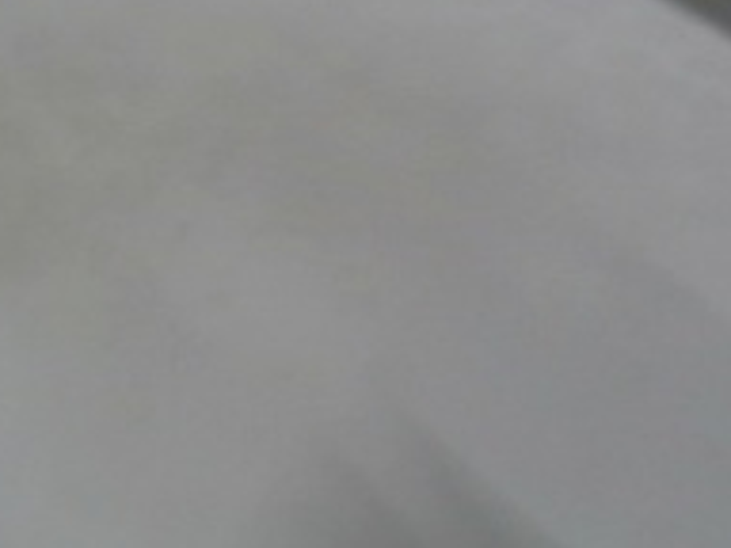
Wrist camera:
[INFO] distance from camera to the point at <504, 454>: 14.7 centimeters
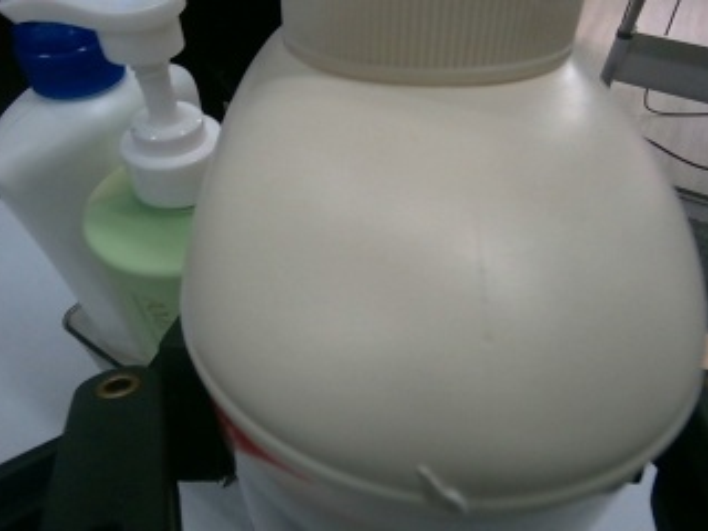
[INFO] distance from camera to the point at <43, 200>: 19.2 centimeters
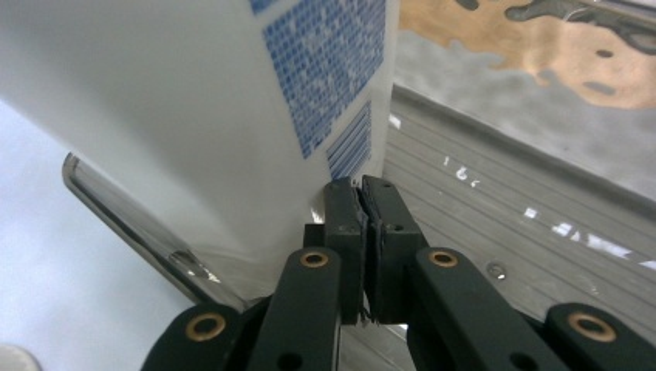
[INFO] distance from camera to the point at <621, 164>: 15.5 centimeters
